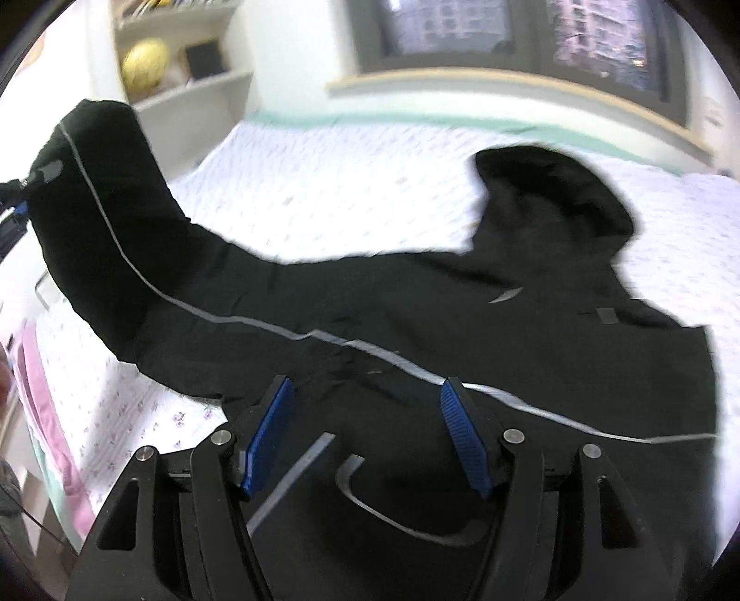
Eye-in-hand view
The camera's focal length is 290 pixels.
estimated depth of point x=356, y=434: 0.182 meters
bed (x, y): x=347, y=185
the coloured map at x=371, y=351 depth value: not in frame
